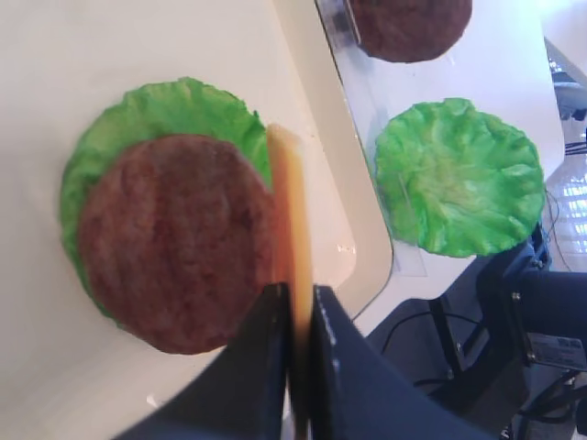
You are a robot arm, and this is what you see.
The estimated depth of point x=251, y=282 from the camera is 0.196 meters.
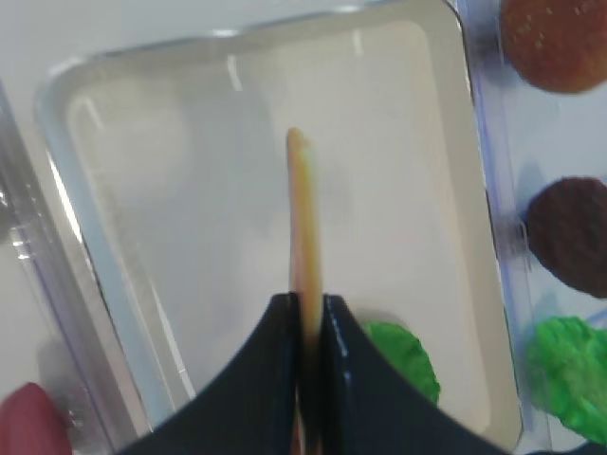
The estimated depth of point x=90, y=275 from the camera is 0.267 meters.
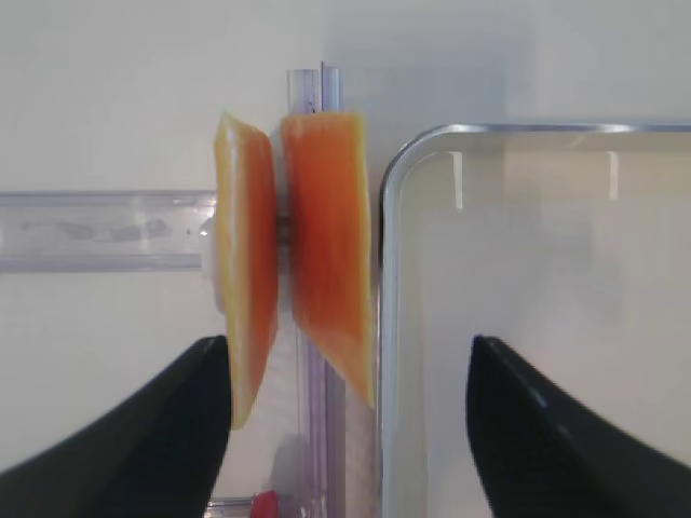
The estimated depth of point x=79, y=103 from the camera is 0.223 meters.
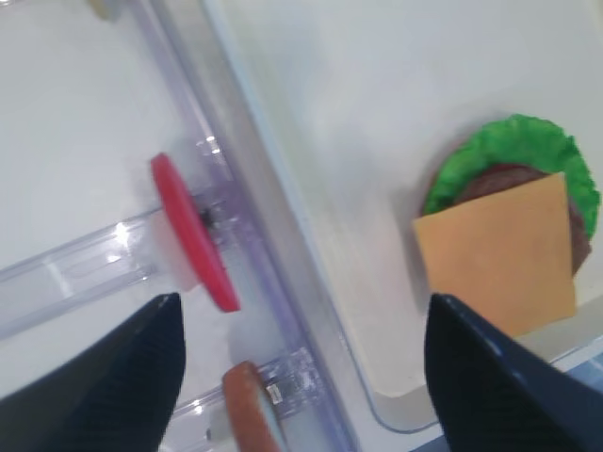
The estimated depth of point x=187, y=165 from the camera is 0.256 meters.
